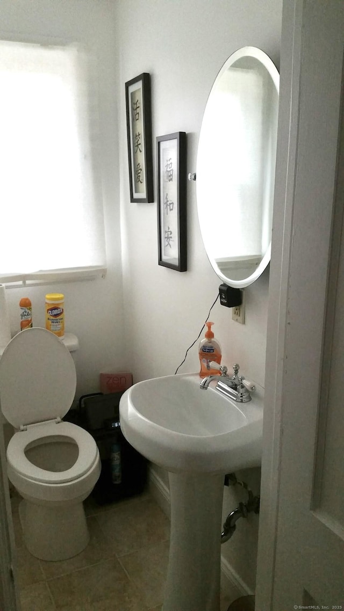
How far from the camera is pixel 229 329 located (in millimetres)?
1656

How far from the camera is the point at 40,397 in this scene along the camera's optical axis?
2.18m

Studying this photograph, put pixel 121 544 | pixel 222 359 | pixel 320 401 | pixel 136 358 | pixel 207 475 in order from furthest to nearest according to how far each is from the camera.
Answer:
1. pixel 136 358
2. pixel 121 544
3. pixel 222 359
4. pixel 207 475
5. pixel 320 401

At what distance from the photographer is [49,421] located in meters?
2.21

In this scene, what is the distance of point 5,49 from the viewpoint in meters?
2.09

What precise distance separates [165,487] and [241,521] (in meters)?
0.62

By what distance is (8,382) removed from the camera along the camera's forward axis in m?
2.10

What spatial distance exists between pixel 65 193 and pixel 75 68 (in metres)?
0.58

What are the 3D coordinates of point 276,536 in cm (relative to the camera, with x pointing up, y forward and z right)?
(-46, 93, 21)

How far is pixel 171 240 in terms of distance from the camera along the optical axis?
1.96 m

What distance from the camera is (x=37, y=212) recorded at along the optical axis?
2.28 meters

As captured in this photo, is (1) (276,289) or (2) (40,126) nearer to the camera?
(1) (276,289)

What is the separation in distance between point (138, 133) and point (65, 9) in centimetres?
68

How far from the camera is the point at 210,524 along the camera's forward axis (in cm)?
152

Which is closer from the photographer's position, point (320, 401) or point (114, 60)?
point (320, 401)

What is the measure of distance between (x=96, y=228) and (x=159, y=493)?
136cm

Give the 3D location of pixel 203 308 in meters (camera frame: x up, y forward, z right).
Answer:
(-0.01, 1.81, 0.12)

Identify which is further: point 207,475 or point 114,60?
point 114,60

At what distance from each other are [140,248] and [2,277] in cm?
67

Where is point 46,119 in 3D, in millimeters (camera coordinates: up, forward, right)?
(877, 2227, -591)

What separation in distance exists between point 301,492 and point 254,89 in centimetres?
109

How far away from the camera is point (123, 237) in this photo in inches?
99.7

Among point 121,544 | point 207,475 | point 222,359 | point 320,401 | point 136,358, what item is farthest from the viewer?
point 136,358
